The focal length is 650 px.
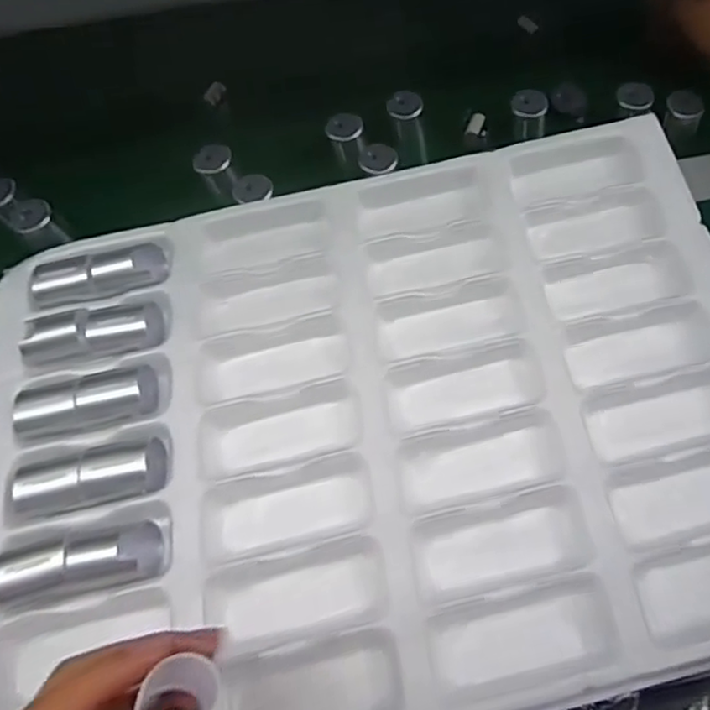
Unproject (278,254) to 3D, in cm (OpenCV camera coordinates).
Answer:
(-4.8, -7.0, 44.7)

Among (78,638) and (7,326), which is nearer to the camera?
(78,638)

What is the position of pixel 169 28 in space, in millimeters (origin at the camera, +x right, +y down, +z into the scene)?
(-183, -331, 651)

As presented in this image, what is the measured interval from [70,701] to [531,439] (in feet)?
0.76

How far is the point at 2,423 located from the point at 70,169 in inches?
12.23

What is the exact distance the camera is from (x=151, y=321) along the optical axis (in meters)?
0.44

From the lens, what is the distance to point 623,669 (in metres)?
0.32

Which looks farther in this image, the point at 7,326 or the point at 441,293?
the point at 7,326

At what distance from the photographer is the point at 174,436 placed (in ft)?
1.35

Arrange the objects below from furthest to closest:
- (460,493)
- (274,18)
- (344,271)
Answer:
1. (274,18)
2. (344,271)
3. (460,493)

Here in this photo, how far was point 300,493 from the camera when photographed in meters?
0.39

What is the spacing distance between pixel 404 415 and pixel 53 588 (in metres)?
0.20

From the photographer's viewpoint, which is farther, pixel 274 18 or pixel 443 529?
pixel 274 18

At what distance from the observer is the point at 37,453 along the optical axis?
0.42 m

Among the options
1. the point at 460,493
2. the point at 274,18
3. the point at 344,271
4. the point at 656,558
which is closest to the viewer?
the point at 656,558

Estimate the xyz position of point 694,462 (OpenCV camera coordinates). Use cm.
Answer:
(18.7, 5.9, 34.2)

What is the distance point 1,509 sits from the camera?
416 millimetres

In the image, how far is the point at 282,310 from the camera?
1.413ft

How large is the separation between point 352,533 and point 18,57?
53.8cm

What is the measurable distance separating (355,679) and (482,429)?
13.9 centimetres

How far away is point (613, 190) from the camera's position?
1.314 feet

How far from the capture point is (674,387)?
35.9cm

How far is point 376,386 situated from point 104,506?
162mm
